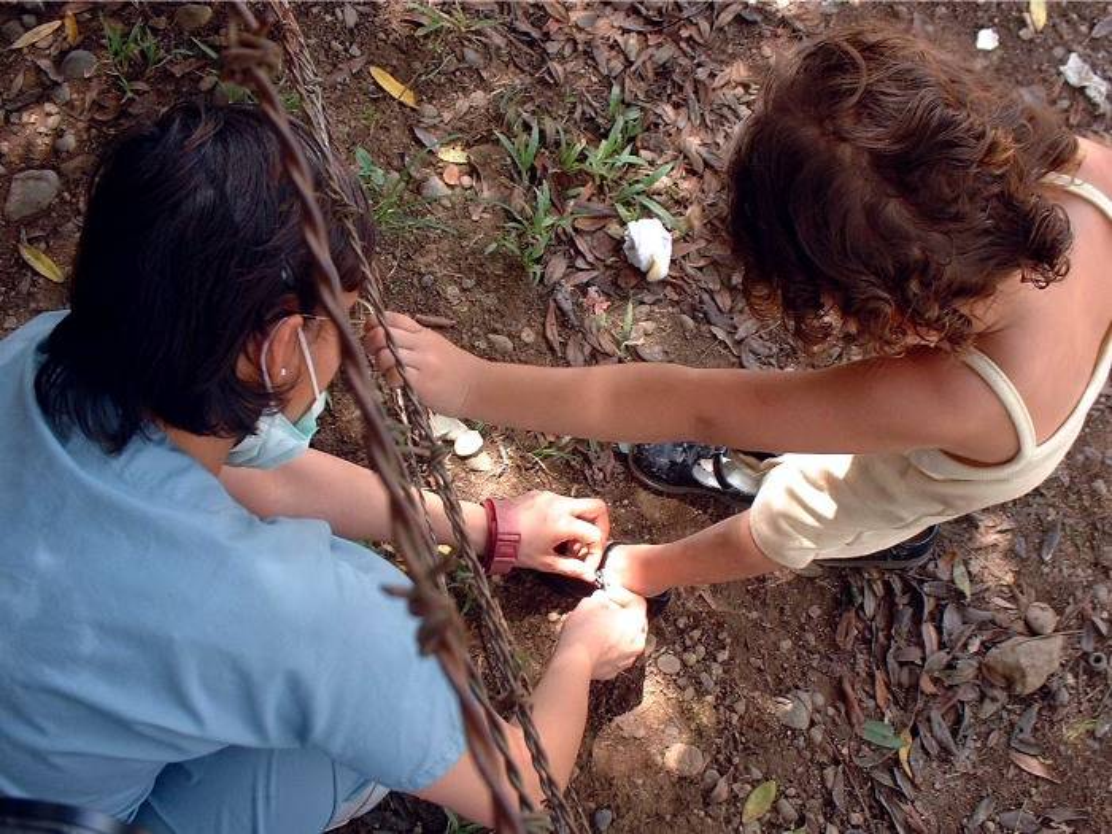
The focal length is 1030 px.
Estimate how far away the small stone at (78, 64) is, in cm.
244.5
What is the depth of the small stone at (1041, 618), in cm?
241.0
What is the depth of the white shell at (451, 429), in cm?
233.6
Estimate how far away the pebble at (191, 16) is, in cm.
252.3
